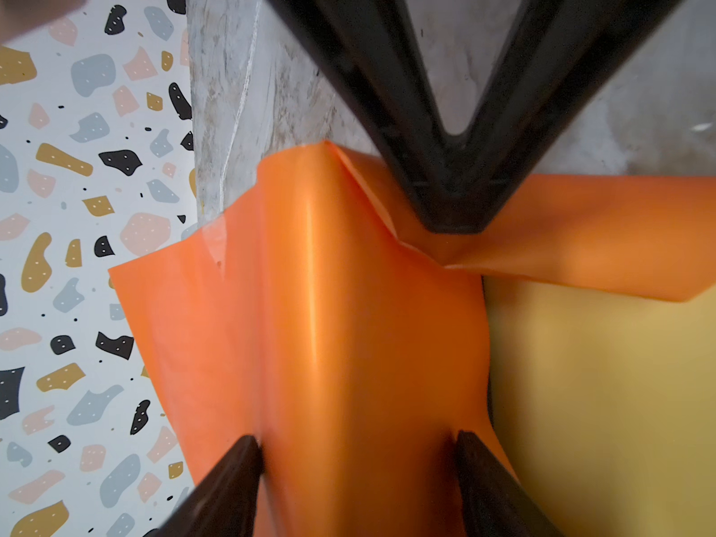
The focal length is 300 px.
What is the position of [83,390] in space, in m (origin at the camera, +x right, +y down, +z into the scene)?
(-0.344, 0.143, 0.374)

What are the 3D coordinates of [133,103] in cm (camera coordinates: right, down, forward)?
(-30.7, -21.1, 42.4)

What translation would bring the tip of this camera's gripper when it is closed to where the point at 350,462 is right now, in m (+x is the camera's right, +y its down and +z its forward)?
(-0.003, -0.014, -0.028)

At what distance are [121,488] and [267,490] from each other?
1.548 ft

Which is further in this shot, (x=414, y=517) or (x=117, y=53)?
(x=117, y=53)

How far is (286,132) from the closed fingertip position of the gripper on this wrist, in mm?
208

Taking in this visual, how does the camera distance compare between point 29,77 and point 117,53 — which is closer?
point 29,77

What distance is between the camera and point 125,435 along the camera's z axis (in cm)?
39.7

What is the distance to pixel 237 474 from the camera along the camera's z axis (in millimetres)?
77

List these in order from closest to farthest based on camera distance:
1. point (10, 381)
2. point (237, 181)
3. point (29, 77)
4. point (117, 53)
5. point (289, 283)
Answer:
point (289, 283) < point (237, 181) < point (10, 381) < point (29, 77) < point (117, 53)

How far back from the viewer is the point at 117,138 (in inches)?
16.22

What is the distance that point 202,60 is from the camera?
1.248ft

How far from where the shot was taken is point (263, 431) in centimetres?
8.2

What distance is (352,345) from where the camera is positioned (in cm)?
6.6

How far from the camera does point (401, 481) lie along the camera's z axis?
0.073m

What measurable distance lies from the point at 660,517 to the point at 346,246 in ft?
0.338

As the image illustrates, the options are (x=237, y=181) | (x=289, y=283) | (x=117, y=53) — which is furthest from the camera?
(x=117, y=53)

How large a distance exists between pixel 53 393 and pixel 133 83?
386 mm

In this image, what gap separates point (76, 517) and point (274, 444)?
499 mm

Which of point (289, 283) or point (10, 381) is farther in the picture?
point (10, 381)

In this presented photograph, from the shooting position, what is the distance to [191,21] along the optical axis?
0.417 metres

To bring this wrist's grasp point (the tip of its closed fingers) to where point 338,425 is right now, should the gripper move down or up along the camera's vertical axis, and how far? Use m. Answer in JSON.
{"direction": "up", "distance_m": 0.022}

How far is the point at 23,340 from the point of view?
345mm

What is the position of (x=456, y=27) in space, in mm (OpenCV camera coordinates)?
(40, -90, 124)

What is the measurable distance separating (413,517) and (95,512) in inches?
20.02

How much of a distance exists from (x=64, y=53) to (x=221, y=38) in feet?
0.728

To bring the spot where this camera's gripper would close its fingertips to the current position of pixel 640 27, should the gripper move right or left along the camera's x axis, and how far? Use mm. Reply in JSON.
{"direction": "right", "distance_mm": 42}
